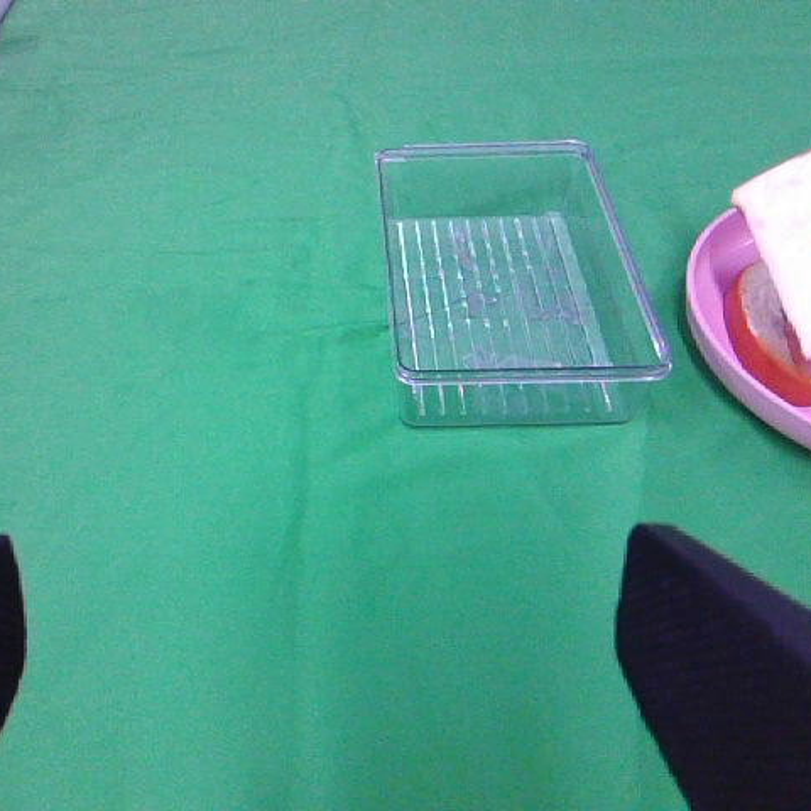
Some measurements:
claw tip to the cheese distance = 41.3 cm.
